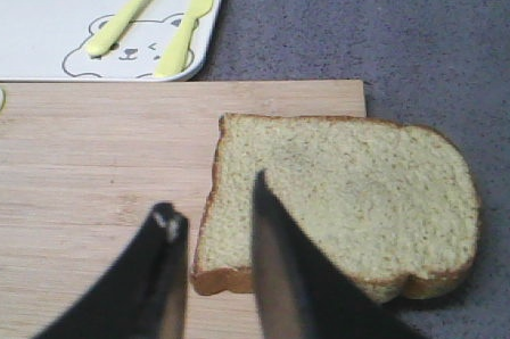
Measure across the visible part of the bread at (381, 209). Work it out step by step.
True size ≈ 14.0 cm
Endpoints: (206, 202), (478, 214)
Size in the image = √((478 − 206)² + (214 − 202)²) = 272 px
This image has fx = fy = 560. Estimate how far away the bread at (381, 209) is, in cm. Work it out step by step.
Distance = focal length × true size / size in the image = 560 × 14.0 / 272 = 28.8 cm
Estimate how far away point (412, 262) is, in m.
0.269
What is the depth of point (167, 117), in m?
0.391
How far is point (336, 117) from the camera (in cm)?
34.6
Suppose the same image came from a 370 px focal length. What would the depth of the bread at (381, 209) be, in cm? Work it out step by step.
Distance = focal length × true size / size in the image = 370 × 14.0 / 272 = 19.0 cm
